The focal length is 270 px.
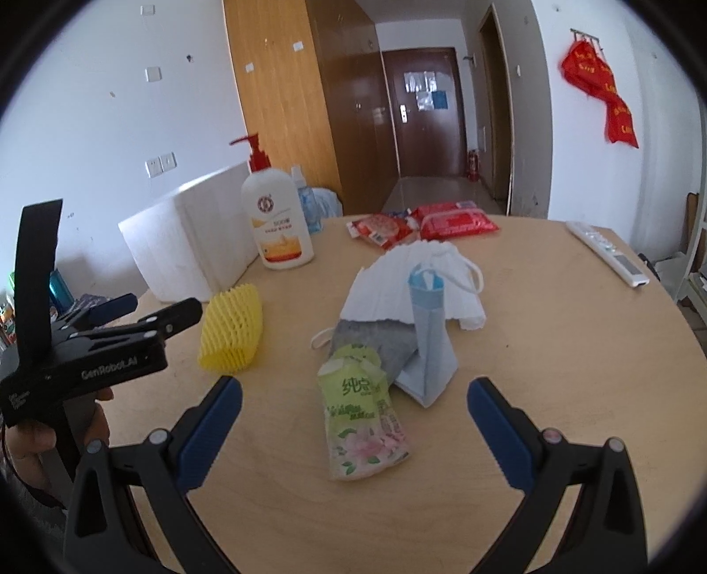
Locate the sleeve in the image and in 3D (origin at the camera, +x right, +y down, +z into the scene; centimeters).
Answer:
[232,326], at (-11.6, 2.5, 24.1)

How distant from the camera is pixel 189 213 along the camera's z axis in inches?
10.81

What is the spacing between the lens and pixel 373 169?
7.418 ft

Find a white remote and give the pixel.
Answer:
[608,258]

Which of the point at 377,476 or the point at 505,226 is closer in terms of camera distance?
the point at 377,476

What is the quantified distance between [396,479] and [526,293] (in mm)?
231

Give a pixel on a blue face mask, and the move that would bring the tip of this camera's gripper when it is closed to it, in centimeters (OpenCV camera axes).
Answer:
(428, 340), offset (4.1, -1.4, 2.1)

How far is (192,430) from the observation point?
68 millimetres

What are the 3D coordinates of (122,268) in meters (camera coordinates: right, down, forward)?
(-0.970, -0.135, 0.818)

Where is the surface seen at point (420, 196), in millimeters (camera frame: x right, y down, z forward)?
(741, -1182, 2837)

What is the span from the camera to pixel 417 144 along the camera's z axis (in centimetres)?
329.8

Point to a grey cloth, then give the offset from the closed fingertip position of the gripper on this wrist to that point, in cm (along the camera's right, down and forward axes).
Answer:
(376, 340), offset (1.6, -0.6, 8.1)

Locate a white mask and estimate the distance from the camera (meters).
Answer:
(415, 282), 0.146 meters

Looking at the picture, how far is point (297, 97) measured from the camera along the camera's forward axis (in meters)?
1.245

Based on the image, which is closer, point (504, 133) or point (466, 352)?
point (466, 352)

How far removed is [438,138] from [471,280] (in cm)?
383.3

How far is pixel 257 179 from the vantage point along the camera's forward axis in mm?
302

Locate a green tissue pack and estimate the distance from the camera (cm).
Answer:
(363, 417), 14.5 cm

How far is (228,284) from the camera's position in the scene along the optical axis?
35.9 cm

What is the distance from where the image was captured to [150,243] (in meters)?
0.297

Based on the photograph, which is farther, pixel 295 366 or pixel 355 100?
pixel 355 100

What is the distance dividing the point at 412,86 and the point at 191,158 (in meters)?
3.204

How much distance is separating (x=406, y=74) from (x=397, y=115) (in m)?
0.666
